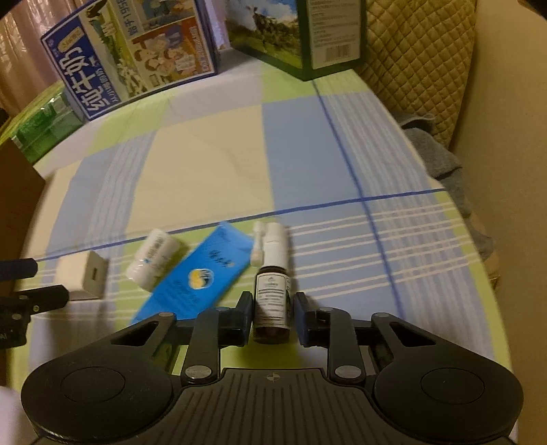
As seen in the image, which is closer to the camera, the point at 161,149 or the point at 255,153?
the point at 255,153

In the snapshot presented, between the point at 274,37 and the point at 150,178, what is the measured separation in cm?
27.2

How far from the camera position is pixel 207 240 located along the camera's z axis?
20.2cm

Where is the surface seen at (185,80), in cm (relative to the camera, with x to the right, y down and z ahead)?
(-15.2, -26.7, 35.9)

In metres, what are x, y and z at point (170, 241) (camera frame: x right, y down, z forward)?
(-0.082, 0.004, 0.188)

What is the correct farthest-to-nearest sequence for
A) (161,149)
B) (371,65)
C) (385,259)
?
(371,65), (161,149), (385,259)

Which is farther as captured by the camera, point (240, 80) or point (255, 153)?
point (240, 80)

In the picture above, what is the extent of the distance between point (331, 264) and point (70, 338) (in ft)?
0.820

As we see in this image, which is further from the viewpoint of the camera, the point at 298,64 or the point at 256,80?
the point at 256,80

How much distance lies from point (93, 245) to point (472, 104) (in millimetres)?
906

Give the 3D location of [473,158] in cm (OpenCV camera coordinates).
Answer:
(61.0, -23.8, 57.7)

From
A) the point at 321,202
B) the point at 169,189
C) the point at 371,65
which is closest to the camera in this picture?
the point at 321,202

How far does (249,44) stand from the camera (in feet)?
1.200

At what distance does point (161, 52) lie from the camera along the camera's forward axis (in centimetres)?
30.3

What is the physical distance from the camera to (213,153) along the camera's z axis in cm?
25.9

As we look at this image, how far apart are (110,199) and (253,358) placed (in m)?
0.235

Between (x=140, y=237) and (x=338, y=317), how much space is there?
0.200 meters

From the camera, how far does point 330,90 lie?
297mm

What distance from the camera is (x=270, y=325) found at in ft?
0.408

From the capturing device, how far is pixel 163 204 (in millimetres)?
233

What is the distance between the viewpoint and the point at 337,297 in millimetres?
171

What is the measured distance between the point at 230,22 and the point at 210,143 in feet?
1.074

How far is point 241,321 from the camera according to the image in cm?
9.8
